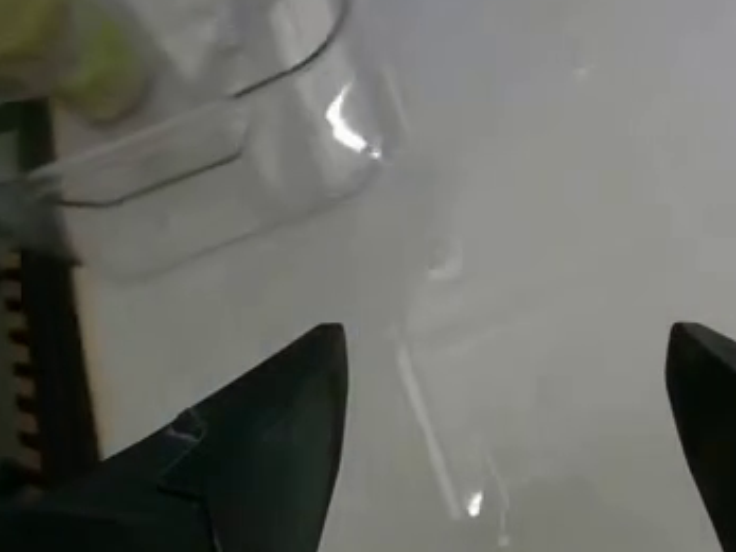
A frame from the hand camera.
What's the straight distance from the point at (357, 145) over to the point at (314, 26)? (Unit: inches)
around 3.1 in
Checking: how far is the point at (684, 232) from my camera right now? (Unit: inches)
around 11.0 in
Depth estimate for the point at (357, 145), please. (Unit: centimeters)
around 33.1 cm
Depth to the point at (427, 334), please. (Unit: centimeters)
around 29.3 cm
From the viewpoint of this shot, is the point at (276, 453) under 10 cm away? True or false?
true
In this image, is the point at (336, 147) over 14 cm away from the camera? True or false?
true
